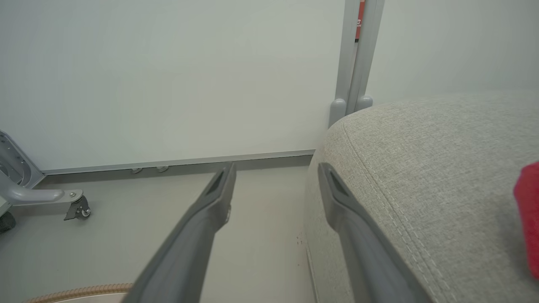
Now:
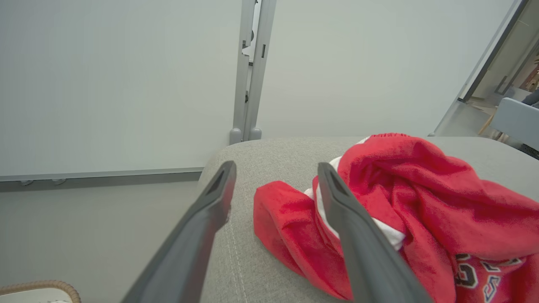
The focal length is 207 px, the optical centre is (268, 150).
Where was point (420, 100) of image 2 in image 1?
out of view
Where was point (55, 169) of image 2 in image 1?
[157, 157]
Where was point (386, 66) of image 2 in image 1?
out of view
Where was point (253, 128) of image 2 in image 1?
[361, 98]
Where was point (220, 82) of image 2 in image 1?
[319, 37]
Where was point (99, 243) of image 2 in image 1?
hidden
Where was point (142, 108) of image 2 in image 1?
[231, 85]
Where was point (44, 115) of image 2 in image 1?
[142, 102]
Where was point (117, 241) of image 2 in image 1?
[216, 232]
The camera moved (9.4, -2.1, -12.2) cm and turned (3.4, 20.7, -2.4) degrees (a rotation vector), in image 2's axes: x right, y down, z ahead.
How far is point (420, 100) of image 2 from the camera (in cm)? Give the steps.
Same point in image 1: out of view, so can't triangulate
Depth ~ 87.3 cm
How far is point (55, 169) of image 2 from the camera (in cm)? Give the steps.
Same point in image 1: (157, 157)
Lens distortion: too large to triangulate
Depth ~ 58.7 cm
